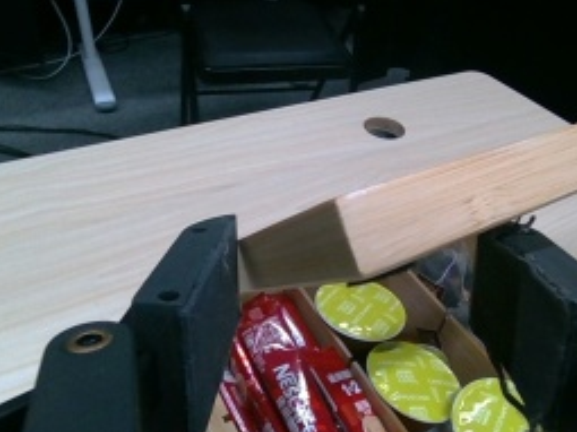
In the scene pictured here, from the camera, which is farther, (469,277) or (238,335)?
(469,277)

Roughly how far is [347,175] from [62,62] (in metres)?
1.825

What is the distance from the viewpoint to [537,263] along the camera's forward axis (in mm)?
80

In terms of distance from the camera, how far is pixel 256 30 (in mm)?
1302

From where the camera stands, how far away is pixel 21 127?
1.632 m

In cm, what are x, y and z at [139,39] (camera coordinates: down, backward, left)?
(-78.0, -223.4, 65.7)

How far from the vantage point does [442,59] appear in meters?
1.670

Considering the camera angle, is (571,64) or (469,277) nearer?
(469,277)

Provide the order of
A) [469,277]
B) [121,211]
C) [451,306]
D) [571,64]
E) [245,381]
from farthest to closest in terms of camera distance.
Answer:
1. [571,64]
2. [121,211]
3. [469,277]
4. [451,306]
5. [245,381]

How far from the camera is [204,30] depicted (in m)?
1.280

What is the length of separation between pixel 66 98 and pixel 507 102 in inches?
62.87

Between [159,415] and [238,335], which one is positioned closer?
[159,415]

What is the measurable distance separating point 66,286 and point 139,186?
0.410 ft

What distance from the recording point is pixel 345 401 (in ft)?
0.763

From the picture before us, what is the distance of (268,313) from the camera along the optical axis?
0.268 meters

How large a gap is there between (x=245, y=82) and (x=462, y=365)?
1049mm

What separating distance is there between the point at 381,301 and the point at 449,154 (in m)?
0.320

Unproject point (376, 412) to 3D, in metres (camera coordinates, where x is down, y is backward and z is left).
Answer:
(0.097, -0.236, -0.044)

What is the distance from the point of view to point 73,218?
1.390 feet

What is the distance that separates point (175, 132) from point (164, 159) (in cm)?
5.2

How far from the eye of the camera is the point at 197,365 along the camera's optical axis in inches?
2.99

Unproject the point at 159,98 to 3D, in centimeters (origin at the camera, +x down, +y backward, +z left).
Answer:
(-43.6, -186.7, 47.5)

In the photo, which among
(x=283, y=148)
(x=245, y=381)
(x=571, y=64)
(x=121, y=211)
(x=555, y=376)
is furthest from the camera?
(x=571, y=64)
